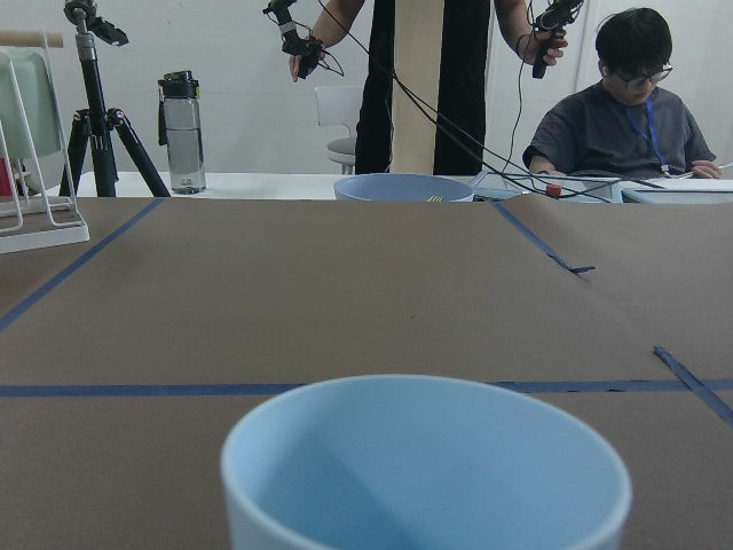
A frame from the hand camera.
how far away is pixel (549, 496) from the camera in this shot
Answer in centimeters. 14.2 centimeters
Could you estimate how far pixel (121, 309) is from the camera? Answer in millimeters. 357 millimeters
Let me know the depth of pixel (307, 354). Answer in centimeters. 31.0 centimeters
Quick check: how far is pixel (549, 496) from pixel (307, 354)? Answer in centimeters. 18.8 centimeters
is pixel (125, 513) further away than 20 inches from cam no
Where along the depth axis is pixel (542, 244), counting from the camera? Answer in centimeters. 50.8 centimeters
